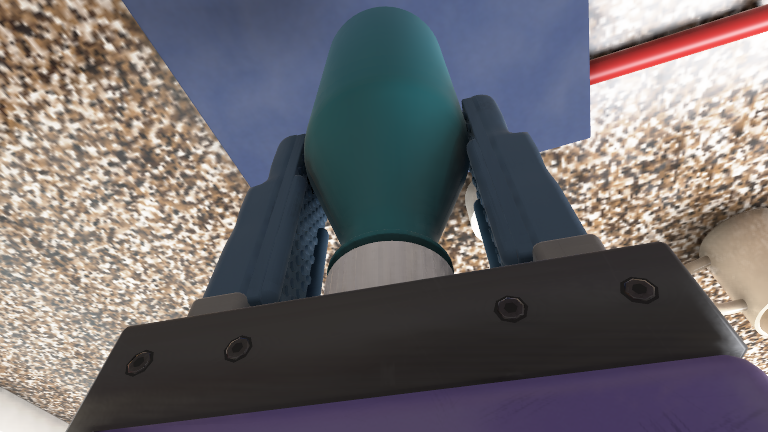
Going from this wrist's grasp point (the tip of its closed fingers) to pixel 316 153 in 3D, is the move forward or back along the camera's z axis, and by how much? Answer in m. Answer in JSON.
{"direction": "back", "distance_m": 0.030}

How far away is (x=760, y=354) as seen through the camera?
1.884 ft

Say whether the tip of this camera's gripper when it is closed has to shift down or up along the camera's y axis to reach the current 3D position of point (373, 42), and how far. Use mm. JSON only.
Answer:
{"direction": "up", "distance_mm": 38}

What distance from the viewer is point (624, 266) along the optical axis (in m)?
0.06

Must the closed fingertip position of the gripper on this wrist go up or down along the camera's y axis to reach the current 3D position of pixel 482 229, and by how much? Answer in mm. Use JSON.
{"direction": "down", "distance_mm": 28}

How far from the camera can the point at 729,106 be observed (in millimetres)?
339

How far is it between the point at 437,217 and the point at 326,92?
5.7 centimetres

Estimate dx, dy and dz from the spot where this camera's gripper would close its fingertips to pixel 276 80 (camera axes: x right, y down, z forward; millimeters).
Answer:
(-76, -69, 132)

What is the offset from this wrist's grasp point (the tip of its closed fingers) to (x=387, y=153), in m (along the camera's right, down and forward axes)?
(-0.001, 0.008, -0.045)

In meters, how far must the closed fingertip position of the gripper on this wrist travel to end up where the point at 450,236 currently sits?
0.29

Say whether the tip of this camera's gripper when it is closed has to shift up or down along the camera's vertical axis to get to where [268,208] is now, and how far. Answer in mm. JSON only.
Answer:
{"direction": "down", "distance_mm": 22}

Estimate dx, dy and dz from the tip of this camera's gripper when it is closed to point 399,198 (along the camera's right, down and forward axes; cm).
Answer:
(0.1, 2.0, -5.1)

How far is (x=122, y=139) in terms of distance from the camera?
0.35 m

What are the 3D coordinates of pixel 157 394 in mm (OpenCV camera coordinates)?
(-35, 27, 63)

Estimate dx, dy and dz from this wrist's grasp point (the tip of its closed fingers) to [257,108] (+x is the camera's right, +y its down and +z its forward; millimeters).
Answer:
(-93, -53, 145)

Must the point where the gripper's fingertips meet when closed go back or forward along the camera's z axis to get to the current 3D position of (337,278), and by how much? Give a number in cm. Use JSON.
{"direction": "back", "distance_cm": 6.6}

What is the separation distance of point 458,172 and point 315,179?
4.2cm

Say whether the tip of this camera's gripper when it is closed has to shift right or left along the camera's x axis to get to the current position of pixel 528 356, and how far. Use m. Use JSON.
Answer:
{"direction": "right", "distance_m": 0.017}

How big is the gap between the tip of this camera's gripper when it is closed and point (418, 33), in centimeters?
5.2

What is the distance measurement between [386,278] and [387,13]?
13.9 centimetres
